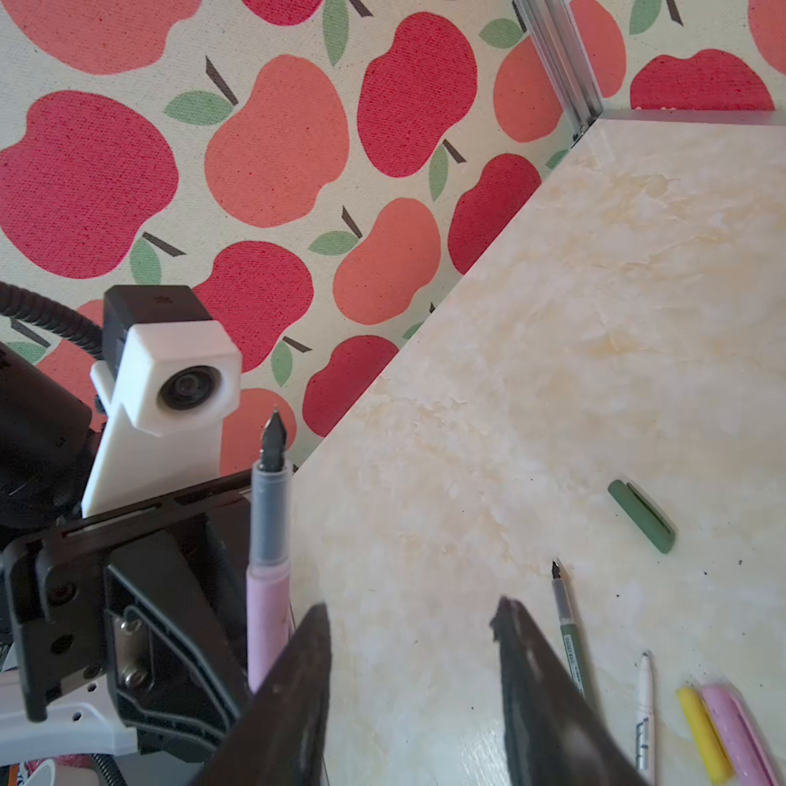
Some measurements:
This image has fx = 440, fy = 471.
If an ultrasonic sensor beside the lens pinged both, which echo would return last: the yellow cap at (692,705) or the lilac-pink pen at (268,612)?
The yellow cap
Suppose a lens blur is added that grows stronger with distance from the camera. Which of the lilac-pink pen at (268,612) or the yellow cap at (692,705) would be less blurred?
The lilac-pink pen
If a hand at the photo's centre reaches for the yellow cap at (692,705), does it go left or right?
Right
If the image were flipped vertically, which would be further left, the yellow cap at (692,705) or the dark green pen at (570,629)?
The dark green pen
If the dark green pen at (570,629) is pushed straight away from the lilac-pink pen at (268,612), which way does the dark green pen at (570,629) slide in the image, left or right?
Right
